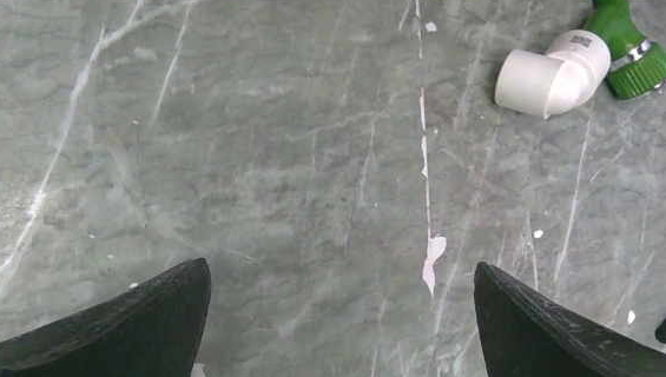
### Estimate the camera's range to the spot at pixel (552,222). Round it.
About 32 cm

### Please tell me the depth of the spot at pixel (628,40) as seen from the camera. Round it.
About 33 cm

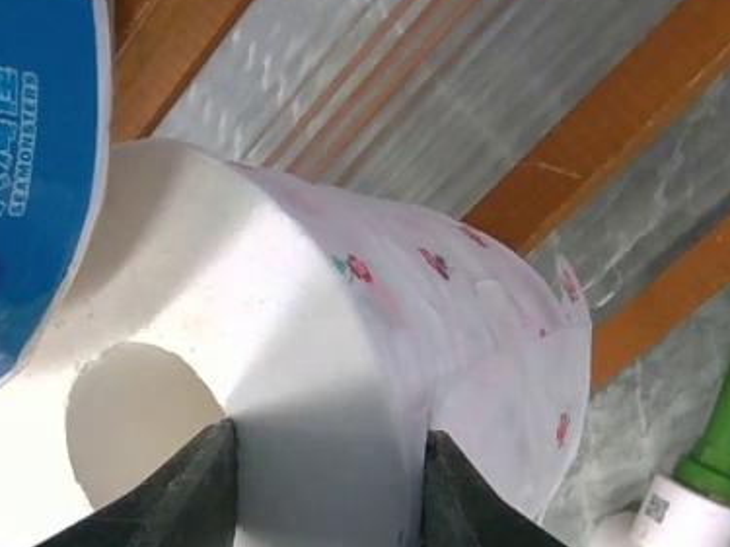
### Estimate the camera's range to the spot at pixel (168,143). Round it.
About 14 cm

### Please tell me the depth of the spot at pixel (612,518) as seen from the camera. Round it.
About 39 cm

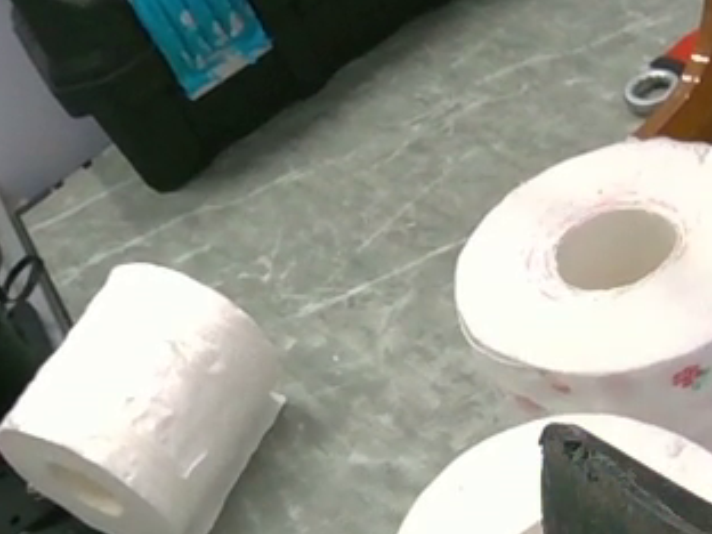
### Estimate the camera's range to the spot at pixel (361,265). Round it.
About 57 cm

### Please tell me the depth of the spot at pixel (259,215) as seen from the camera. Round it.
About 65 cm

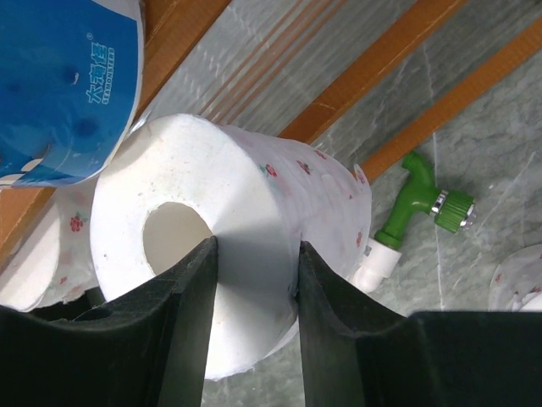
### Estimate the camera's range to the spot at pixel (456,238). Round it.
About 37 cm

### Please tell me the depth of the spot at pixel (139,195) as seen from the camera. Round it.
About 16 cm

